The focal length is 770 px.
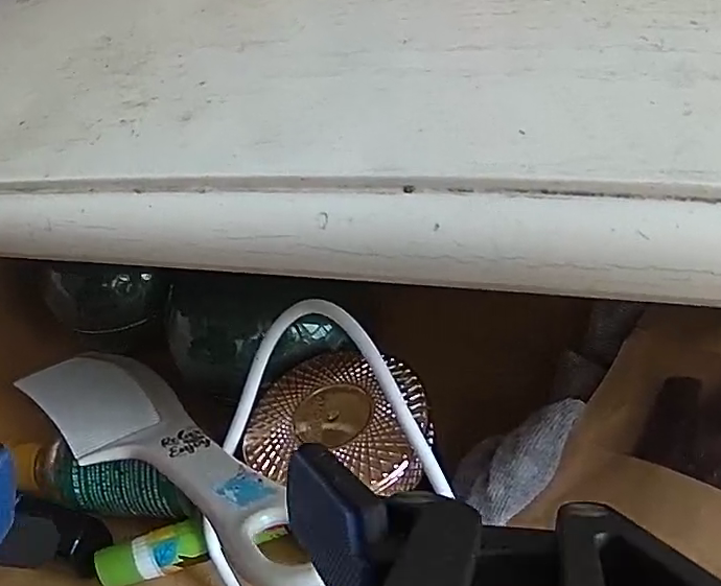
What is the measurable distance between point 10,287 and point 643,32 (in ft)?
0.947

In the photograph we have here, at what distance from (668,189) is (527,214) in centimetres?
3.1

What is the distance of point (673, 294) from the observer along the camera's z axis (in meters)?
0.153

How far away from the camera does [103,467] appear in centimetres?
24.6

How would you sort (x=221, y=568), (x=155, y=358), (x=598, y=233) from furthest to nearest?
(x=155, y=358) → (x=221, y=568) → (x=598, y=233)

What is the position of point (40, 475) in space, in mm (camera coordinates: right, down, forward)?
(-112, 67, 258)

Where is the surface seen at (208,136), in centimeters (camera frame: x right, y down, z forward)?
(-4.1, -4.3, 20.8)

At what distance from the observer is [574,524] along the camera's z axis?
0.297 feet

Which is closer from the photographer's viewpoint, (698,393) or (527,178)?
(527,178)

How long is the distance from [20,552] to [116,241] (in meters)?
0.105

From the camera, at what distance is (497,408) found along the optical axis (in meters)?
0.265

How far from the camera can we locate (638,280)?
0.153 metres

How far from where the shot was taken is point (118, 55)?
27.3cm

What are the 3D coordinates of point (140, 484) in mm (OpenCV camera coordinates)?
(-71, 64, 245)

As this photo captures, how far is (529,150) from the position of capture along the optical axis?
0.170 m

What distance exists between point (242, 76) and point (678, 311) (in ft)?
0.518

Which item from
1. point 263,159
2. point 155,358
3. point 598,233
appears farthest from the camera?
point 155,358

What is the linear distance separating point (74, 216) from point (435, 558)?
0.159 meters

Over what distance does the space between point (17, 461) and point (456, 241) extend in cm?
19.2

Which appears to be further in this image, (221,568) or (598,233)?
(221,568)

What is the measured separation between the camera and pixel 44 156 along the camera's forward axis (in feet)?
0.741

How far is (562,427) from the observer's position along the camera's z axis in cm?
23.2
